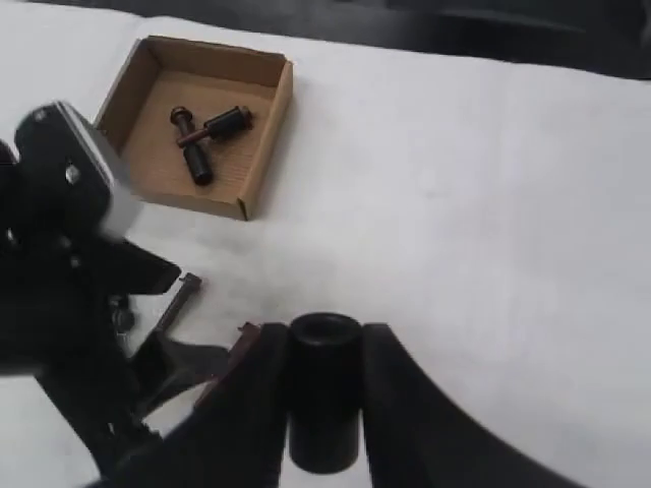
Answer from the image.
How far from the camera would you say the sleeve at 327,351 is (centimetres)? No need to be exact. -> 10
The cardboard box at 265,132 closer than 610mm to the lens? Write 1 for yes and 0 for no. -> 1
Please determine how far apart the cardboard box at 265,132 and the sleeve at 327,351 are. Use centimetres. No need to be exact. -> 35
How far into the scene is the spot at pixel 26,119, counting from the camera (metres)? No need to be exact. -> 0.21
